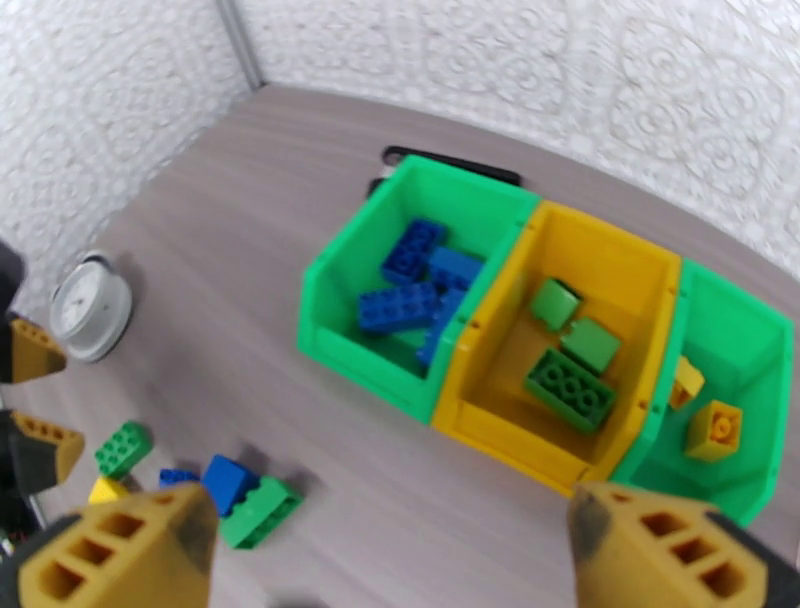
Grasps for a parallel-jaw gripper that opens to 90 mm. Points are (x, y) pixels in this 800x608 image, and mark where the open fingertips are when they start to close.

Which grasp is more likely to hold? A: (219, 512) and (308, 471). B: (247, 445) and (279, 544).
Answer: A

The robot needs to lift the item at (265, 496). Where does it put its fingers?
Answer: [[236, 559], [257, 455]]

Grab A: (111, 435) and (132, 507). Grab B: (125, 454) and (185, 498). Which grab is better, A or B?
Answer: A

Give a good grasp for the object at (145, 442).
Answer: [[101, 435], [150, 474]]

